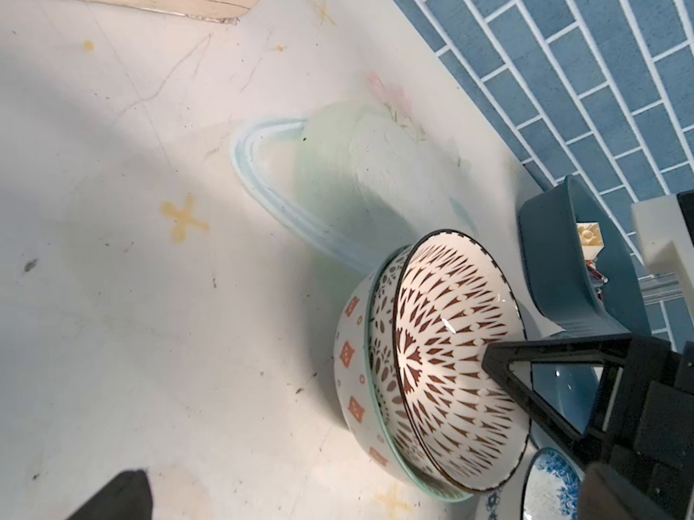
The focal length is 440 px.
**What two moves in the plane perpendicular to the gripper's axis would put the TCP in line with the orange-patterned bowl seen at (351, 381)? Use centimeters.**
Go 0.5 centimeters left and 6.0 centimeters down.

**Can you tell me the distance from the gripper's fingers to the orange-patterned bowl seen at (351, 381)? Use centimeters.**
Close to 10.3 centimeters.

